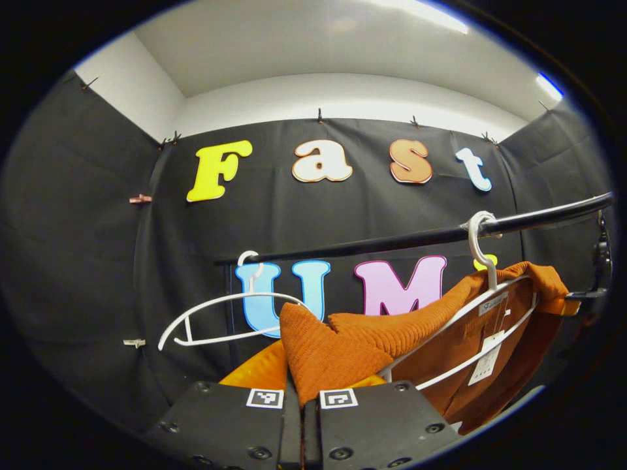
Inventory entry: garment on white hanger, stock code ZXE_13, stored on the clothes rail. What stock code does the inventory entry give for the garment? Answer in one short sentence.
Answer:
The stock code given is ZXE_13.
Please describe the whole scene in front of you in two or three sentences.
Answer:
A dark rail crosses in front of black fabric sheets, holding white hangers and an orange-brown garment with a tag. Large colourful letters are fixed to the fabric behind it, including a row reading 'Fast'. Two black gripper fingers with square markers reach in from the bottom, close to the garment.
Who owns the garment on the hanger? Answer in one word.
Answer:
Unknown
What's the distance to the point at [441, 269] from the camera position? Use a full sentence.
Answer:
The camera is separated from the point at [441, 269] by 65.8 cm.
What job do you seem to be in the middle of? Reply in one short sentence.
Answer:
I seem to be handling a garment at a clothes rail, either hanging it up or taking it down.
